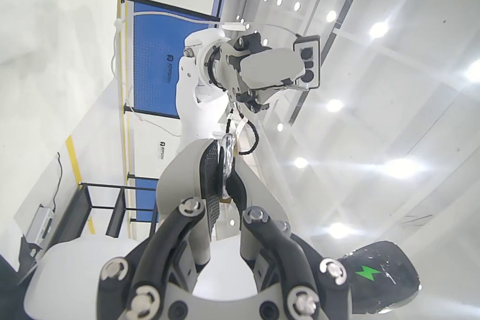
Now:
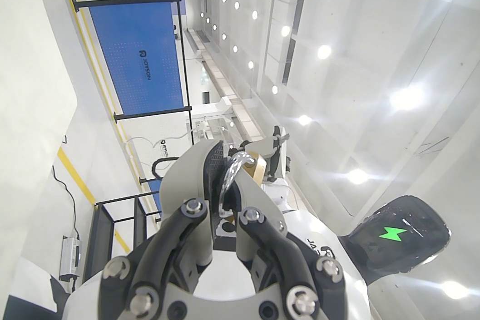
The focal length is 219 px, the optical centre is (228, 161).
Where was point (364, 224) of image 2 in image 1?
[343, 259]
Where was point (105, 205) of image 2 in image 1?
[89, 187]
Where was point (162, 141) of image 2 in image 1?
[162, 143]
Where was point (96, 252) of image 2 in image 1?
[65, 230]
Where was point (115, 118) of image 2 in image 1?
[125, 108]
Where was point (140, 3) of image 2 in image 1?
[182, 13]
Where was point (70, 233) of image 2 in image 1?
[48, 203]
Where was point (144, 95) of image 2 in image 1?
[159, 95]
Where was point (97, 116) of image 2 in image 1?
[109, 102]
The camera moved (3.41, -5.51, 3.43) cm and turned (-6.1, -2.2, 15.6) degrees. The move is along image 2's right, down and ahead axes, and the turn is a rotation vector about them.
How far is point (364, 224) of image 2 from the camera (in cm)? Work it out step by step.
In image 1: (343, 259)
Lens distortion: small
Without the rotation = (343, 259) rotated by (6.1, 2.2, -15.6) degrees = (369, 200)
Disparity in y = 200 - 224 = -24 px
Pixels from centre = 200 - 161 = 39 px
Depth = (focal length · move down - pixels from centre · move ahead) / disparity = (219 · (-5.51) - 39 · 3.43) / (-24) = (-1206.69 - 133.77) / (-24) = -1340.46 / (-24) = 55.9 cm
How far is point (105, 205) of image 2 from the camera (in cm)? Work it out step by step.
In image 1: (89, 187)
Lens distortion: small
Without the rotation = (89, 187) rotated by (6.1, 2.2, -15.6) degrees = (111, 197)
Disparity in y = 197 - 205 = -8 px, too small to triangulate
Depth by eye ≈ 218.6 cm
